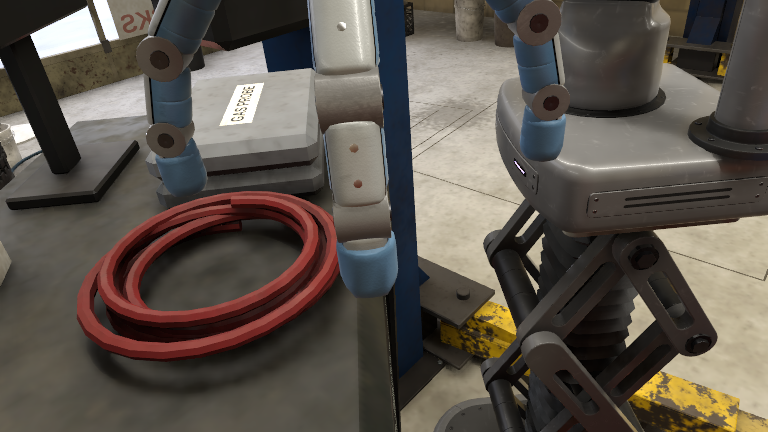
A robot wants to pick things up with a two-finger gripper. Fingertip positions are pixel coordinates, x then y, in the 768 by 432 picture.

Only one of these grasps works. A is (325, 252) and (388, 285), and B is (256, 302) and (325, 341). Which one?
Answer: B

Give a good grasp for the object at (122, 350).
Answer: [[71, 329], [160, 301]]

